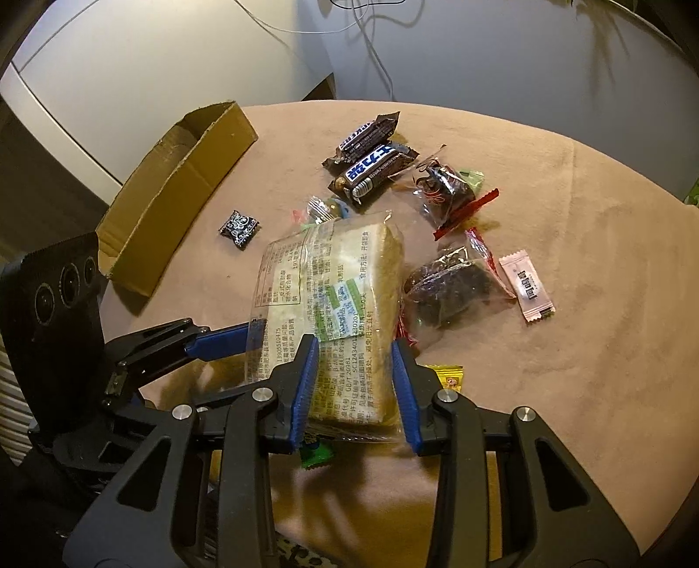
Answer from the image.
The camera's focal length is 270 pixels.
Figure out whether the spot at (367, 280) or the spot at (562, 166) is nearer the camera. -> spot at (367, 280)
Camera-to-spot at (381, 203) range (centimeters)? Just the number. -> 20.6
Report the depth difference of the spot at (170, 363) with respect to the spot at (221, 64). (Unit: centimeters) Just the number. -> -22.4
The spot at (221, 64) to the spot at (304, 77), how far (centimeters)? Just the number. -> 26.0
